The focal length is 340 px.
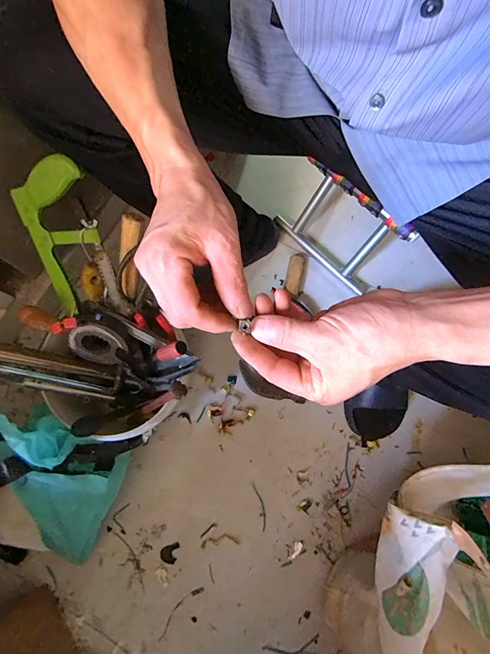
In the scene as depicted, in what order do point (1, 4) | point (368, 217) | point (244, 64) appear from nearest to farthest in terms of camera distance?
point (244, 64) < point (1, 4) < point (368, 217)

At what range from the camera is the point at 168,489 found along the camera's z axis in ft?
2.078

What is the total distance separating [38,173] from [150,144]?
25.3 centimetres

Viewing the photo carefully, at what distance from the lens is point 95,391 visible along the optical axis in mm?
539

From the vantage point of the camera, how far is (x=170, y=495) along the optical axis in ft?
2.061

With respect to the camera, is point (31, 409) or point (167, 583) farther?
point (31, 409)

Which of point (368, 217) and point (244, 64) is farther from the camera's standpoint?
point (368, 217)

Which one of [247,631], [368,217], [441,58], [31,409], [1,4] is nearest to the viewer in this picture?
[441,58]

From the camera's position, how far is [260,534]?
61.1 cm

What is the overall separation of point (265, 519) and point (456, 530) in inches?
13.51

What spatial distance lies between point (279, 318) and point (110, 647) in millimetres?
666

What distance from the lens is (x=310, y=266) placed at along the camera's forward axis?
29.33 inches

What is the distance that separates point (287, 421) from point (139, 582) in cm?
37.7

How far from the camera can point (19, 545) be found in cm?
58.7

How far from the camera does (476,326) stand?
0.218 metres

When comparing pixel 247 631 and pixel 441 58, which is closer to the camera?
pixel 441 58

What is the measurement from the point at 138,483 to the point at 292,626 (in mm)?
359

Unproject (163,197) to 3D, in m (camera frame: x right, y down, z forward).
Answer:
(-0.061, -0.097, 0.256)

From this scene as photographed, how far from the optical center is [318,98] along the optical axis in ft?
1.163

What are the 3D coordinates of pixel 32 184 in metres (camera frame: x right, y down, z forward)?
(-0.273, -0.183, 0.436)

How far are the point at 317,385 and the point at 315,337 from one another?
3.9 cm

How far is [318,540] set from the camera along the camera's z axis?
60.6 centimetres

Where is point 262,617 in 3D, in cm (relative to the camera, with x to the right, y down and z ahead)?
(3.0, 49.3, 57.6)
